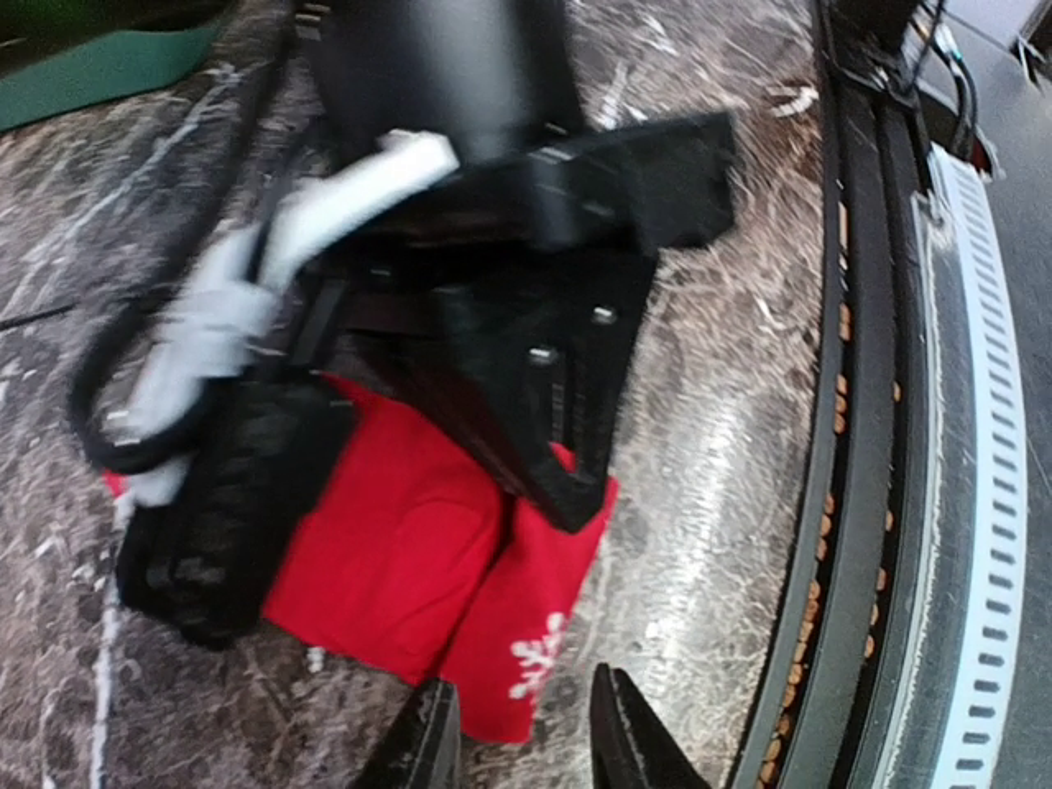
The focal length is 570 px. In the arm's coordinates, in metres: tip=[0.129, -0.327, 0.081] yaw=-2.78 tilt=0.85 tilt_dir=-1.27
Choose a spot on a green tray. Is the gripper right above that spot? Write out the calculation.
Green tray: pixel (122, 64)
Spot straight below the gripper: (512, 676)
Error right in the picture ≈ -0.225 m
Error up in the picture ≈ 0.292 m
Picture right, in the arm's axes = (cos(yaw), sin(yaw)) = (cos(-2.78), sin(-2.78)) = (-0.935, -0.354)
Picture up, in the arm's axes = (-sin(yaw), cos(yaw)) = (0.354, -0.935)
Move = error right * picture right + error up * picture up = -0.225 * (-0.935, -0.354) + 0.292 * (0.354, -0.935) = (0.314, -0.193) m
Target = tip + move = (0.129, -0.327) + (0.314, -0.193) = (0.443, -0.520) m
Length of the move = sqrt(0.314^2 + (-0.193)^2) = 0.369 m
Lined up (within 0.02 m)? 0.369 >= 0.02, so no
